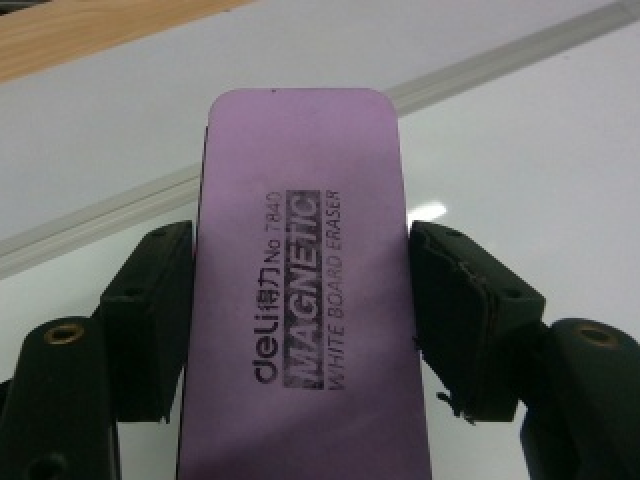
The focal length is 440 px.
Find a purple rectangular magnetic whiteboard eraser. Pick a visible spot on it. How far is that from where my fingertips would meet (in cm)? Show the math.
Where the fingertips would meet: at (297, 269), depth ≈ 11.4 cm
Purple rectangular magnetic whiteboard eraser: at (305, 405), depth ≈ 7.9 cm
Forward = object depth - fingertip depth = 7.9 - 11.4 = -3.5 cm
Right of the fingertips ≈ -0.1 cm
Down from the fingertips ≈ 2.3 cm
Distance = √(forward² + right² + down²) = √((-3.5)² + (-0.1)² + 2.3²) = 4.2 cm
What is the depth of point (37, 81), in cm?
24.4
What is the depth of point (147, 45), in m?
0.256
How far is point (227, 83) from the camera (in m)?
0.237
